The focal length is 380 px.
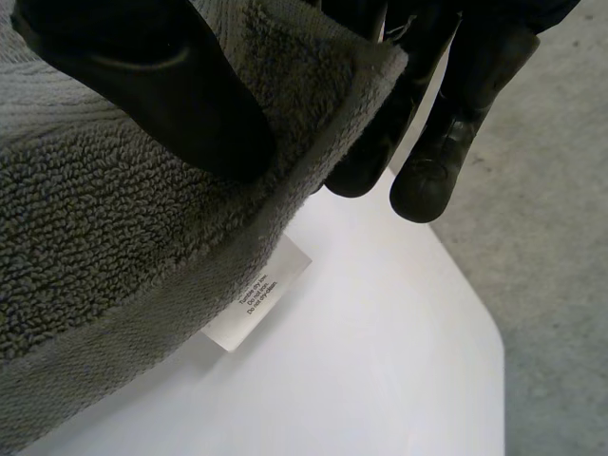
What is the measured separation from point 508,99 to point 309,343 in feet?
1.39

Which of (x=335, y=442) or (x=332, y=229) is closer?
(x=335, y=442)

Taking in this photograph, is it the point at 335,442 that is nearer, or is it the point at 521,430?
the point at 335,442

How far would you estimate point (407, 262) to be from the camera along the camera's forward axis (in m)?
0.43

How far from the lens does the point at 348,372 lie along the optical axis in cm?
25.0

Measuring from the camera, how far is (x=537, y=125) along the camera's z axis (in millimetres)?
466

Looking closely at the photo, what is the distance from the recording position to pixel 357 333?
282 mm

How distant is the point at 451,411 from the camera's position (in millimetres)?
329

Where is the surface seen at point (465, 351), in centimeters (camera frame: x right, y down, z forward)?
(18.6, 14.4, 42.0)

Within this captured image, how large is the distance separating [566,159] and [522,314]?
225 mm

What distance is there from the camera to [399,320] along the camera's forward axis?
0.34 m

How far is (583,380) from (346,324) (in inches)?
18.14

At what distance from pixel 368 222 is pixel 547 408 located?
1.417ft

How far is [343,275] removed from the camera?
1.025 feet

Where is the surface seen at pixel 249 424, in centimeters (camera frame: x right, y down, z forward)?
(-2.4, 9.5, 17.7)

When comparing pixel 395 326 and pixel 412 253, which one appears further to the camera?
pixel 412 253

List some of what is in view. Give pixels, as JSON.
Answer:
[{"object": "small white care label", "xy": [261, 305]}]

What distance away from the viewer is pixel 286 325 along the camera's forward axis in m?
0.23
